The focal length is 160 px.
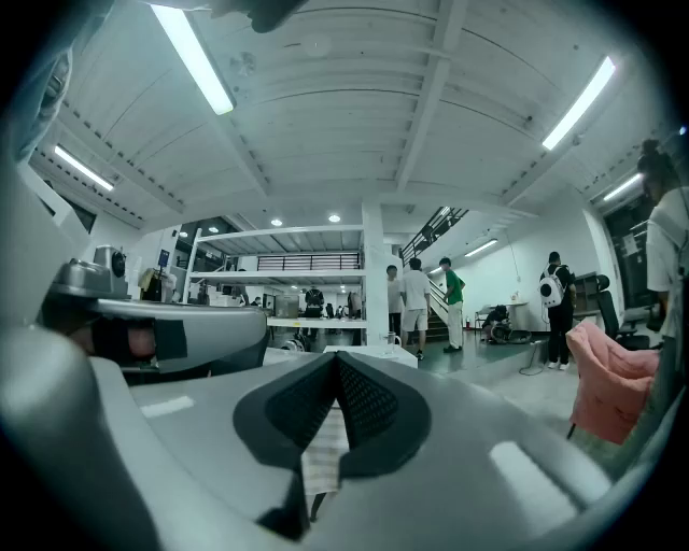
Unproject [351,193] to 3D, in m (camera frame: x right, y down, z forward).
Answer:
(0.133, -1.074, 2.064)

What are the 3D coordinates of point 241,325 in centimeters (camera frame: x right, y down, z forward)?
(-5.8, 3.1, 8.3)

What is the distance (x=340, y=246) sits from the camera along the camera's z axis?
1887 millimetres

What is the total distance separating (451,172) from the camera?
1768mm

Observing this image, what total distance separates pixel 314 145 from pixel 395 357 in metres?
2.101

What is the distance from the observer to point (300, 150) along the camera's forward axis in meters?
1.599

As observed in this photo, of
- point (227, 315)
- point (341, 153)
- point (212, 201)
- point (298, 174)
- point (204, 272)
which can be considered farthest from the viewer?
point (212, 201)

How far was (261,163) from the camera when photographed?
1.717 meters

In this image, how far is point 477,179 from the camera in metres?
1.763

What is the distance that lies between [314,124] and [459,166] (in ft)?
6.052

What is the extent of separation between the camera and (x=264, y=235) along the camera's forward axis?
148.8 cm

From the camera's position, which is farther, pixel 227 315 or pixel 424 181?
pixel 424 181

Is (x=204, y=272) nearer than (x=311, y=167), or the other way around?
(x=204, y=272)

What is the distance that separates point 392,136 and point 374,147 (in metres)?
0.249

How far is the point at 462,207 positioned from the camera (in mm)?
2073

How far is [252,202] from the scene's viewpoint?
222.6 centimetres

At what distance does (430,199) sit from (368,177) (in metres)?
0.911
